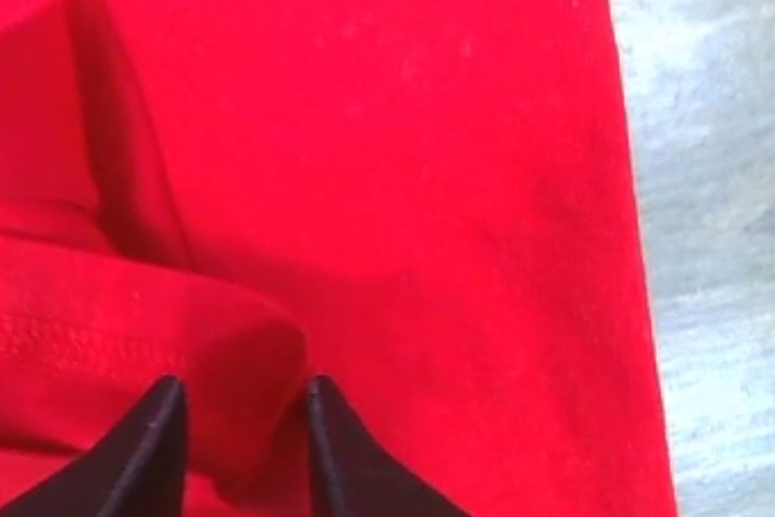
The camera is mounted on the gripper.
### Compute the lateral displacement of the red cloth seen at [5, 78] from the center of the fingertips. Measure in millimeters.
Something like 41mm left.

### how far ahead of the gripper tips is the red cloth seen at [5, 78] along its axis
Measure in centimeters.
About 4.7cm along the axis.

